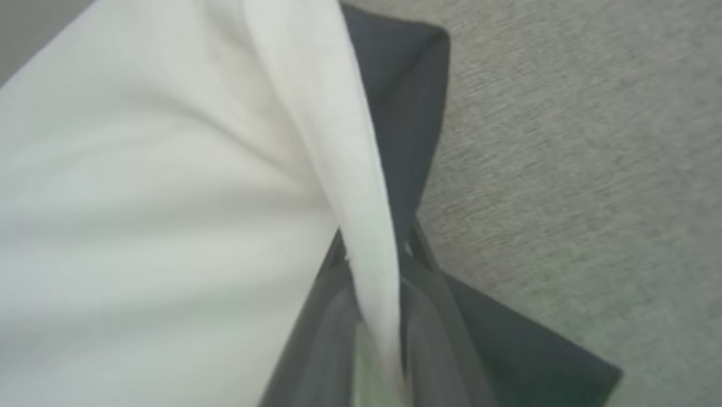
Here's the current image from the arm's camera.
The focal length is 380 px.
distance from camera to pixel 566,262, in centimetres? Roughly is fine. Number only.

11

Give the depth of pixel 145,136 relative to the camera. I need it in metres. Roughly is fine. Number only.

0.14

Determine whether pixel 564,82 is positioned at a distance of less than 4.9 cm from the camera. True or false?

False.

